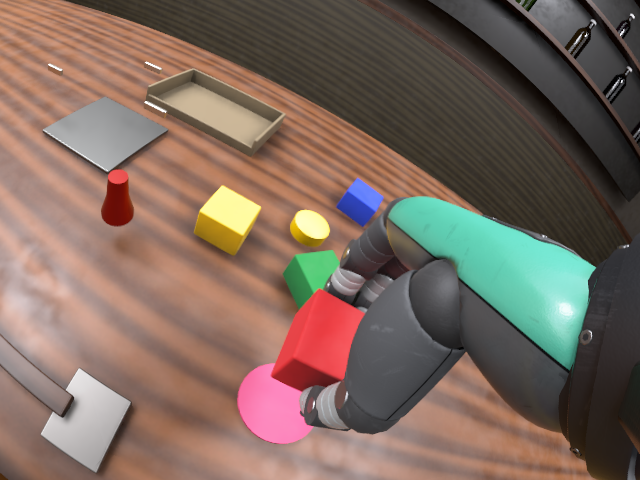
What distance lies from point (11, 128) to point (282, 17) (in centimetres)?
173.9

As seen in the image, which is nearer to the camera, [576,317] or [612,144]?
[576,317]

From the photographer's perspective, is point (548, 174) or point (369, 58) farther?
point (548, 174)

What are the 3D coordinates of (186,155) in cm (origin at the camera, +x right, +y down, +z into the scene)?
(-19.6, -12.4, 42.4)

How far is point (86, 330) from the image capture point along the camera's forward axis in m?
0.220

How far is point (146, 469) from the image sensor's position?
17.5cm

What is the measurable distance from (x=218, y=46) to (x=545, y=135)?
2.211 metres

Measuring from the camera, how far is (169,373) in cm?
23.8

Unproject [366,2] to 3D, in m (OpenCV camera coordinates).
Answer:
(0.260, -1.329, 1.404)

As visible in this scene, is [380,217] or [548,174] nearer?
[380,217]

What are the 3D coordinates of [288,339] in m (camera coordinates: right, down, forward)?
(-0.021, 0.066, 0.201)

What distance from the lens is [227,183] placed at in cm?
42.7

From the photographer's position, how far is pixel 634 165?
1.343 metres

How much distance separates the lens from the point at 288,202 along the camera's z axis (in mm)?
463

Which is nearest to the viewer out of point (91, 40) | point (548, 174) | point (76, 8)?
point (91, 40)

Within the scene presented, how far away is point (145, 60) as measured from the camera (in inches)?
21.80

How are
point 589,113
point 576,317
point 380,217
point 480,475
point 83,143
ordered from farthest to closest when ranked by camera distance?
1. point 589,113
2. point 83,143
3. point 480,475
4. point 380,217
5. point 576,317

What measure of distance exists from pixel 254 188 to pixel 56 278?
293mm

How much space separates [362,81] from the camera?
1.724 meters

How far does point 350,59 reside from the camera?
5.418 feet

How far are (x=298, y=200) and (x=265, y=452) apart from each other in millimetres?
349

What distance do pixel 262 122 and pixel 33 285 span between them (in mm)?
481

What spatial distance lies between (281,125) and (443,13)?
1.490 m
